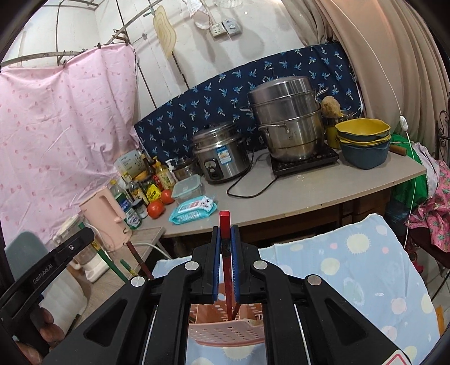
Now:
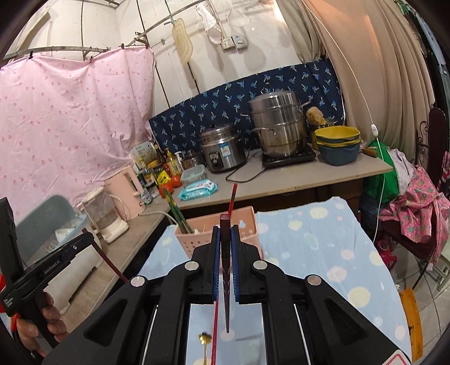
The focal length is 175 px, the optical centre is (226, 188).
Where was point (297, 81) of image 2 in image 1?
[303, 67]
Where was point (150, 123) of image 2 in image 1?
[135, 129]
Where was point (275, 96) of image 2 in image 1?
[283, 82]
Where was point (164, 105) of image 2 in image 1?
[150, 106]
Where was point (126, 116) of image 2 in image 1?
[106, 124]
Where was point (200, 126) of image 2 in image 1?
[192, 128]
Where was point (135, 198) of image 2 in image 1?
[118, 224]
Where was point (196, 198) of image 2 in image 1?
[191, 221]
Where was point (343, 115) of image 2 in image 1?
[360, 106]
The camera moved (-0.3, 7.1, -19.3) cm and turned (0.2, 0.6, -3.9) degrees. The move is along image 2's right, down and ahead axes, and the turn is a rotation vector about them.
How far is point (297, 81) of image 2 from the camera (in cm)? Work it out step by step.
Match in image 1: (303, 67)
Lens distortion: too large to triangulate
Depth ≈ 91.3 cm
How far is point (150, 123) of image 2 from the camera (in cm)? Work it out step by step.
Match in image 1: (135, 129)
Lens distortion: too large to triangulate
Depth ≈ 127.6 cm
